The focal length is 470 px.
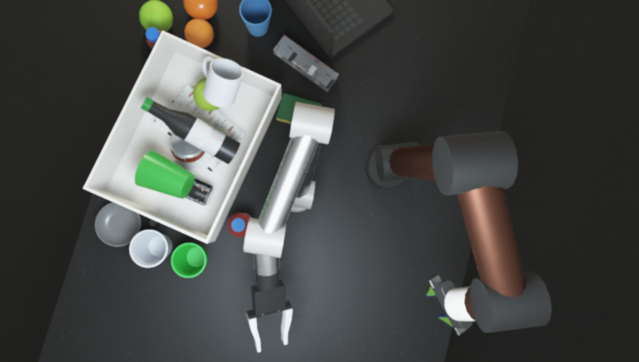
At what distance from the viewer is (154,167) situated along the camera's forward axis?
1.042 meters

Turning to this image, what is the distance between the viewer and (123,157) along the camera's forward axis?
3.847 ft

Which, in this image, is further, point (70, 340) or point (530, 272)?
point (70, 340)

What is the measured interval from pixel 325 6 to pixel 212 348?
0.913 metres

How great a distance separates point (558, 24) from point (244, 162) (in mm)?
1884

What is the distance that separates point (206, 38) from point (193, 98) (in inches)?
5.95

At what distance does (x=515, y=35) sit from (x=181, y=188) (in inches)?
37.76

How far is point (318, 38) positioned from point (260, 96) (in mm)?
207

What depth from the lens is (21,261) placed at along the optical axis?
1.975m

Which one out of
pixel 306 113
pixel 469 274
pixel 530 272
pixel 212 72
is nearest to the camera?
pixel 530 272

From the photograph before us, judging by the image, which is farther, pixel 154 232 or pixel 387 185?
pixel 387 185

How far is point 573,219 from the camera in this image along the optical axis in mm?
2164

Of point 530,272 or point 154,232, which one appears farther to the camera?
point 154,232

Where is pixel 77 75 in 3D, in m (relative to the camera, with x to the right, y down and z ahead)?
(-1.057, -0.462, 2.056)

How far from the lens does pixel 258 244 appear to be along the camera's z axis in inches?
34.33

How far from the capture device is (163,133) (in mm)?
1184

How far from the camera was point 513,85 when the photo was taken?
86.49 inches

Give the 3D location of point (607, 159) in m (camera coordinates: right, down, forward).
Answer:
(1.345, -0.100, 2.200)

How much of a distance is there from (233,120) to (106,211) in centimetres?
38.0

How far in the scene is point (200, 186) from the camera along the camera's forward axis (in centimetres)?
113.1

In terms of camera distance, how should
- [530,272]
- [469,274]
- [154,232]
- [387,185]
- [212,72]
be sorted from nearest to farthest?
[530,272], [212,72], [154,232], [387,185], [469,274]

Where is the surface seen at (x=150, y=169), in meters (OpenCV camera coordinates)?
(-0.373, -0.026, 1.040)

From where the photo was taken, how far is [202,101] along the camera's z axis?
3.675ft
